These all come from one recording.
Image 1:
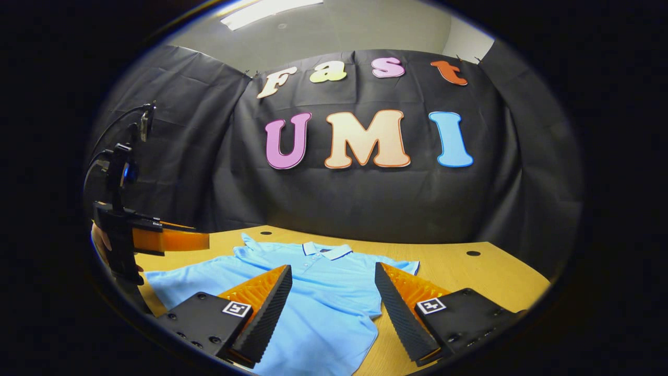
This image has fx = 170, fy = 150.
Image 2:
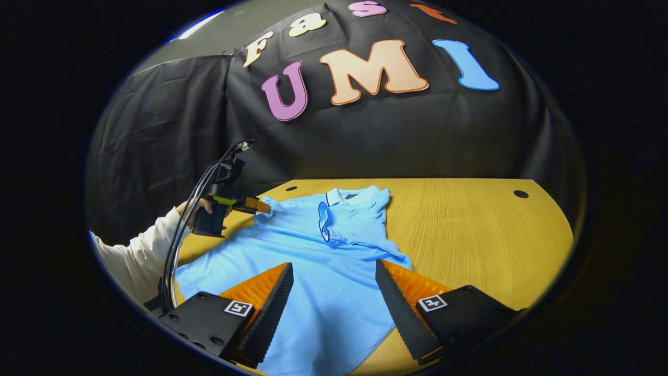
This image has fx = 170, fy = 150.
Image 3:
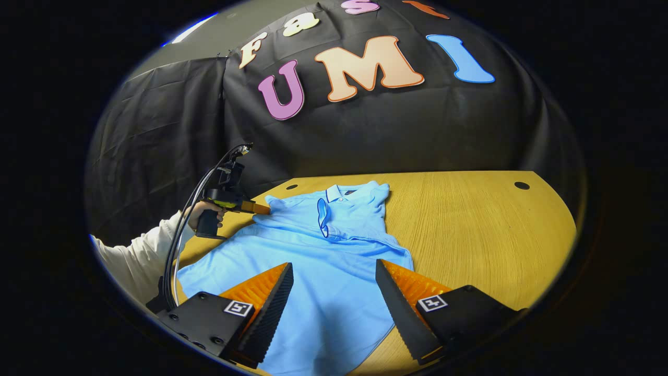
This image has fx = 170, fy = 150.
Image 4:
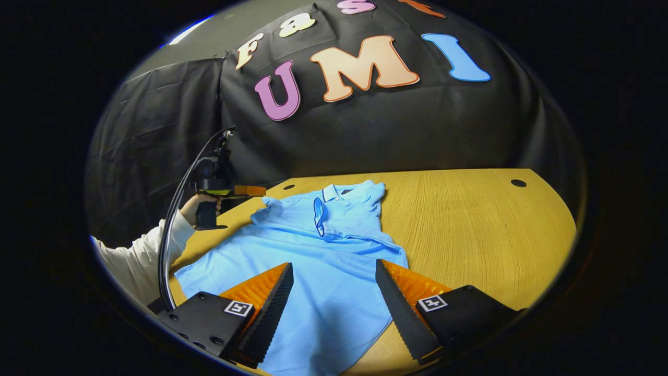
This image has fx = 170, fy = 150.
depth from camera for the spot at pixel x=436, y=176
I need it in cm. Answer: 45.2 cm
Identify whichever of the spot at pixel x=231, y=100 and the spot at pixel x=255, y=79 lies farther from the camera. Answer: The spot at pixel x=231, y=100
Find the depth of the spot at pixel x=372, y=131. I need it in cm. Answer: 55.0 cm
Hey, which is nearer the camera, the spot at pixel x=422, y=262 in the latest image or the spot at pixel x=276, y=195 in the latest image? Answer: The spot at pixel x=422, y=262 in the latest image
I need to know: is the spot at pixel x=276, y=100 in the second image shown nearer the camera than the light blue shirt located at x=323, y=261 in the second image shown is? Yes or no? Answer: No
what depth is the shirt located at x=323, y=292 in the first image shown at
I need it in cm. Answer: 26.8 cm
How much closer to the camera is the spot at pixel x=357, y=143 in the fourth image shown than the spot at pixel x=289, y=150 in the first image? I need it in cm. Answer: 16.2 cm
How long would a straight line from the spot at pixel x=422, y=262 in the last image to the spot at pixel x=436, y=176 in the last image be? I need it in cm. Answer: 36.7 cm
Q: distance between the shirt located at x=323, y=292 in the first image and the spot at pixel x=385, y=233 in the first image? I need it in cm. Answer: 44.9 cm
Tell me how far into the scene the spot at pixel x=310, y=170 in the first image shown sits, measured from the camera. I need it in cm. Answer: 73.3 cm
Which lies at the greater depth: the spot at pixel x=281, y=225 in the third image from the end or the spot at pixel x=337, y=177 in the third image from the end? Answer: The spot at pixel x=337, y=177 in the third image from the end
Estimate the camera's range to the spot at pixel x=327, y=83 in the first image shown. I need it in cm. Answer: 76.2 cm
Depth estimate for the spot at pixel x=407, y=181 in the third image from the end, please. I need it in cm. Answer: 52.0 cm
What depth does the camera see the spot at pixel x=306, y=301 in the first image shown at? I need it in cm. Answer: 24.0 cm
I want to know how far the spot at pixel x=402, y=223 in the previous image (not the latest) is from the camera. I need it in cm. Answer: 29.2 cm
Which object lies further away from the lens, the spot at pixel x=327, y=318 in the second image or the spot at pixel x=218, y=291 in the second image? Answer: The spot at pixel x=218, y=291 in the second image
